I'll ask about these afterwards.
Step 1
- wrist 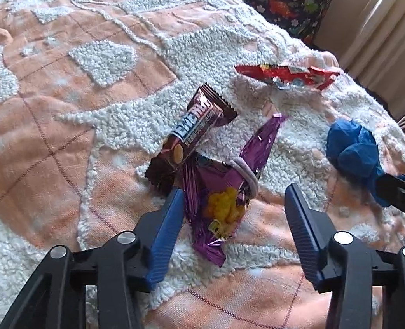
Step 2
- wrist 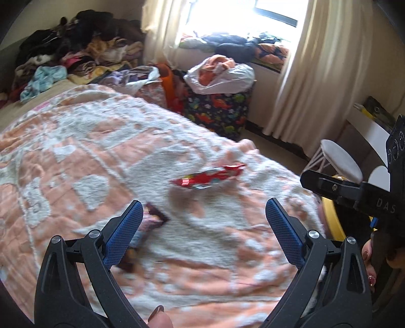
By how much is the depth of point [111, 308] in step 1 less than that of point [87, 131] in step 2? 19.9 centimeters
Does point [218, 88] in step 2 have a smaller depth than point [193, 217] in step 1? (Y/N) N
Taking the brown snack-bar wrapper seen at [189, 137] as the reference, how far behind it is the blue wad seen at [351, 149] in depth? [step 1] 3.6 centimeters
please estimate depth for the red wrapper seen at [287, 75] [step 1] 19.1 centimeters
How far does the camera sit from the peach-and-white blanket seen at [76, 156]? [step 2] 19.2 centimeters
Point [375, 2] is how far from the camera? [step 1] 72.0 centimeters
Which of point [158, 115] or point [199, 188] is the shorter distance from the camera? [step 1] Point [199, 188]
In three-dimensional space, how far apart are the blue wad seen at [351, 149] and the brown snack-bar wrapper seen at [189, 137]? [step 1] 12.5 centimeters
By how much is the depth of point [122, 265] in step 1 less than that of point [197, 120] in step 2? 108.0 centimeters
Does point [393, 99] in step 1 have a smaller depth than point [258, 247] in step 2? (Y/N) N
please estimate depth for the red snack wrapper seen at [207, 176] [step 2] 20.9 centimeters
